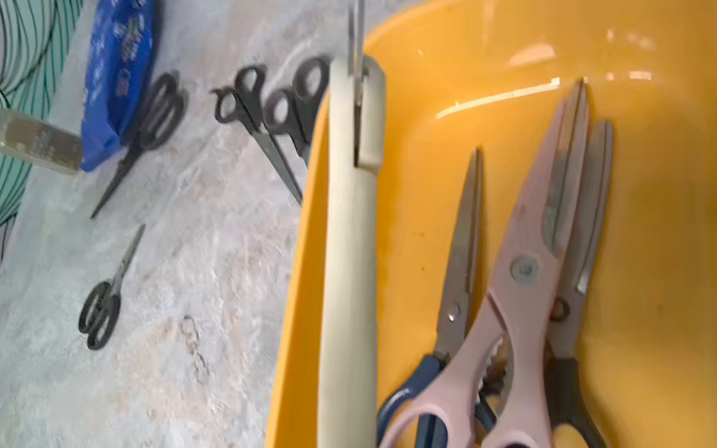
Which object has the greater depth, the spot at column 450, row 338 or the spot at column 258, row 99?
The spot at column 258, row 99 is further.
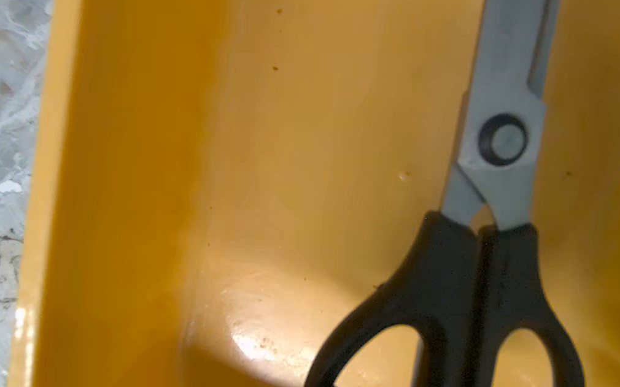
Which object has the greater depth, the spot at column 436, row 281 or the spot at column 359, row 21?
The spot at column 359, row 21 is further.
